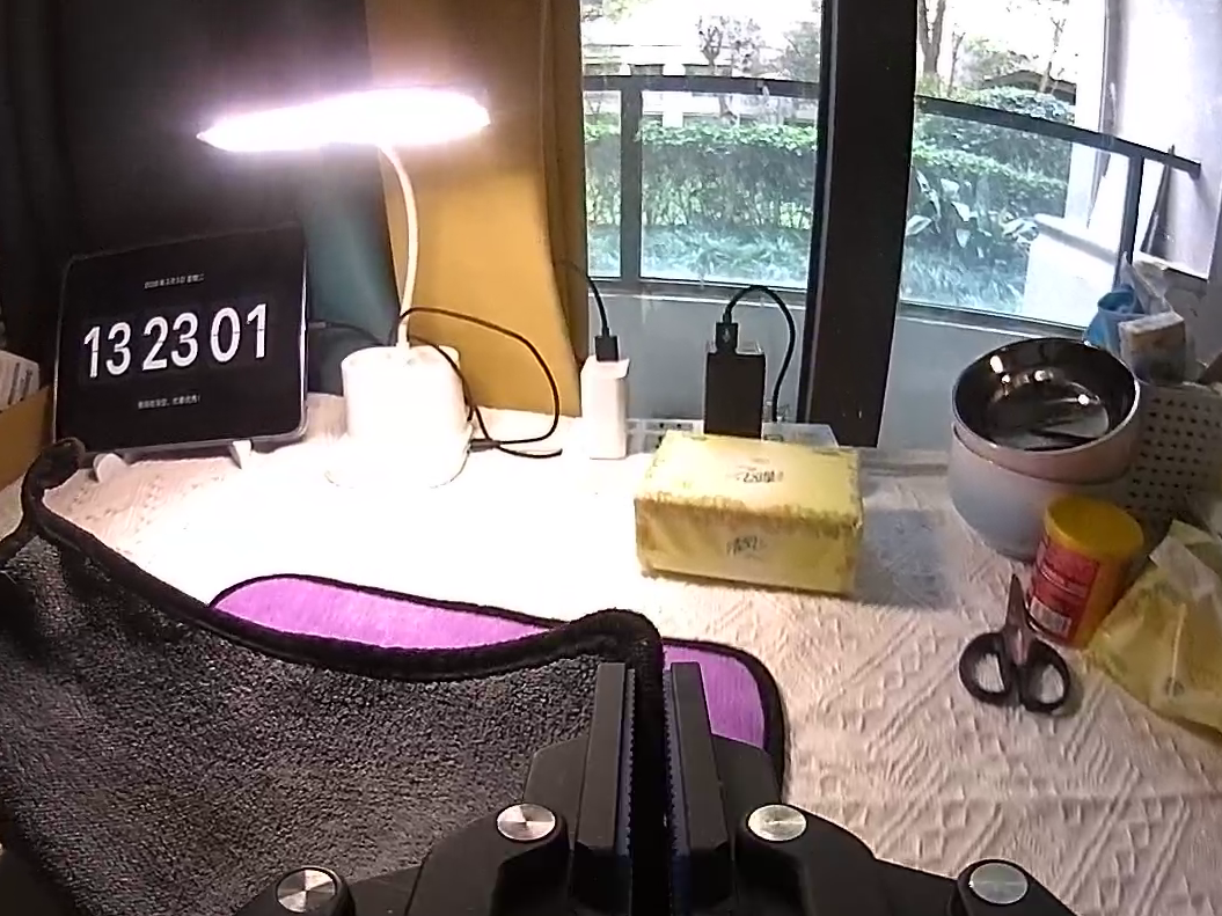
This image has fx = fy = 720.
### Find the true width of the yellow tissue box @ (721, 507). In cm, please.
11.8cm

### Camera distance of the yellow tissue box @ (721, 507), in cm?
36.6cm

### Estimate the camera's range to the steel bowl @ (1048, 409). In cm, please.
38.8cm

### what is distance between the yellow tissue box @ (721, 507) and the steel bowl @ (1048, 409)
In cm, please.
21.9cm

